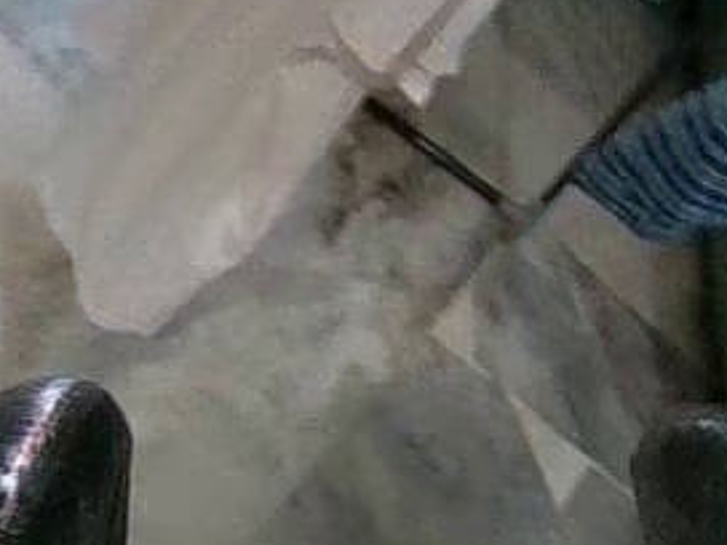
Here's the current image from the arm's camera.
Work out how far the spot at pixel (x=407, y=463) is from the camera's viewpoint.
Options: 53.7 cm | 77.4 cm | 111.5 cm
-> 111.5 cm
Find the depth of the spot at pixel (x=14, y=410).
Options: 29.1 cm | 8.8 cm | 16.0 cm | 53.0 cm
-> 8.8 cm
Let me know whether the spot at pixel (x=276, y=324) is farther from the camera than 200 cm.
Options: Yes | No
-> No
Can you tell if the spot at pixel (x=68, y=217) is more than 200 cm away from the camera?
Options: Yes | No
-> No
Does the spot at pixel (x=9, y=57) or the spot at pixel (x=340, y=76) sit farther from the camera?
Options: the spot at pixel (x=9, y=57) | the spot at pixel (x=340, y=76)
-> the spot at pixel (x=9, y=57)
